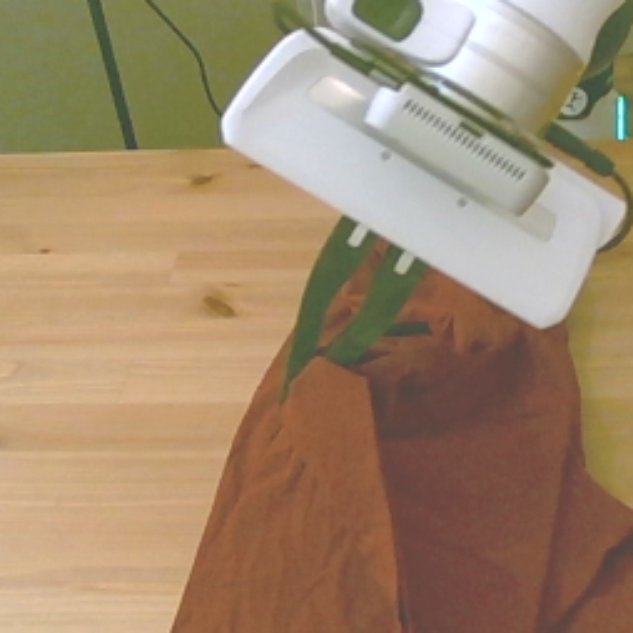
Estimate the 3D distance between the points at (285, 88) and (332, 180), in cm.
5.1
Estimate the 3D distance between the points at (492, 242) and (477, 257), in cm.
1.1
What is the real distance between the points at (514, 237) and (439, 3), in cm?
12.4
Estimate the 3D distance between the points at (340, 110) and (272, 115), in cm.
3.3
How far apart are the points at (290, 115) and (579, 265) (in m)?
0.167
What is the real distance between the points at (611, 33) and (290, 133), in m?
0.227
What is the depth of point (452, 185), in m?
0.497
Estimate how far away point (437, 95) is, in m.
0.485
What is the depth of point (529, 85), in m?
0.478
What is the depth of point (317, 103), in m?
0.486
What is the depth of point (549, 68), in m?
0.481
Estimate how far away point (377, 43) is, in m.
0.479
